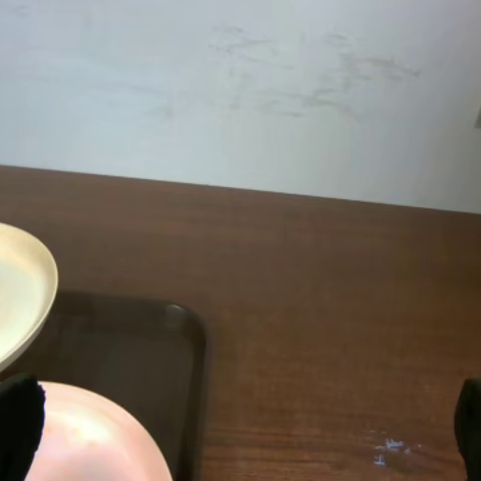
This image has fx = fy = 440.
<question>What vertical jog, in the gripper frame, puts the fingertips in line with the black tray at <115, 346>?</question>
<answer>down: 14.2 cm</answer>
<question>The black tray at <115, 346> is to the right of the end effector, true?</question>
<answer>no</answer>
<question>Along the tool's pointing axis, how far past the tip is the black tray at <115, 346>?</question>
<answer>19.6 cm</answer>
